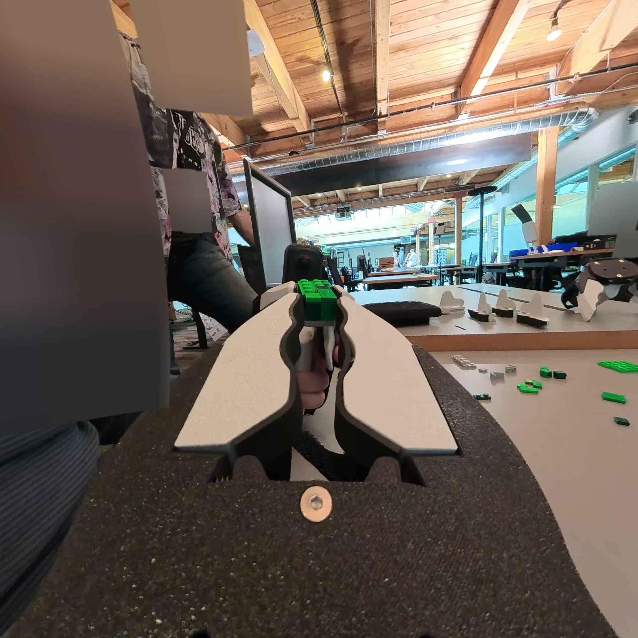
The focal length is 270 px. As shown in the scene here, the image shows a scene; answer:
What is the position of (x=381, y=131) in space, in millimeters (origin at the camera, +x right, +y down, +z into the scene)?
(1012, -3026, 4326)

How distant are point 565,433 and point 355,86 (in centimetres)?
493.4

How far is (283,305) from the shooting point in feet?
0.38

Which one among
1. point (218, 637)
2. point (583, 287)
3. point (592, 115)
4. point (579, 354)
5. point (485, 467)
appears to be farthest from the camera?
point (592, 115)

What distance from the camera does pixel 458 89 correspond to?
4.09m

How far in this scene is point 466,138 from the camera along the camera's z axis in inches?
158.54

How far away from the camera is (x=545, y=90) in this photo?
12.961ft

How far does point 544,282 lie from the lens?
3.35 metres

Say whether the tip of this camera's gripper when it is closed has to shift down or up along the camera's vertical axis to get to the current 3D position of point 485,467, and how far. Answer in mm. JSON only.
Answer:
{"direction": "down", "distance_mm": 42}

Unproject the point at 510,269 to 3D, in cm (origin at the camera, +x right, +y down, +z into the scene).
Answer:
(264.1, -67.9, 368.4)

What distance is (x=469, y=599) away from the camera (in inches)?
1.54

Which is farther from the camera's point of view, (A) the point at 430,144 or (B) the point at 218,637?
(A) the point at 430,144

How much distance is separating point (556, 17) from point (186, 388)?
4985 mm

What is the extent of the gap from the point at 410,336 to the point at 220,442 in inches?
18.32

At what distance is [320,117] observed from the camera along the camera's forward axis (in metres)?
4.50

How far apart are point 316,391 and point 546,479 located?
0.18m

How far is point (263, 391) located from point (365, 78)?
4925mm

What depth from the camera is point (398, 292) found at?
1304 millimetres

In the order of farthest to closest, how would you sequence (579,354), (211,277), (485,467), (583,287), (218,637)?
(583,287) → (579,354) → (211,277) → (485,467) → (218,637)

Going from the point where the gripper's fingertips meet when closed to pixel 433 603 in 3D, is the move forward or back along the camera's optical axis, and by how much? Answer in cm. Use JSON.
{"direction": "back", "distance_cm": 10.4}

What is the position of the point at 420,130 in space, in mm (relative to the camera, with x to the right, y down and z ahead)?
(1545, -2885, 4088)

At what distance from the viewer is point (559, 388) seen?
31.7cm

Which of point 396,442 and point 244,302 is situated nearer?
point 396,442

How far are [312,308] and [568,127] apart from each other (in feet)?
20.56

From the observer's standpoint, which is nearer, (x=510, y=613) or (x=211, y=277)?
(x=510, y=613)

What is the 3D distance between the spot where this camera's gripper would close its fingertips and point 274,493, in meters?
0.10

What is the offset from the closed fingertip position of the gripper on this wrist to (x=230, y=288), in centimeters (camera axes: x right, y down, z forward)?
(-12.9, -3.4, 24.7)
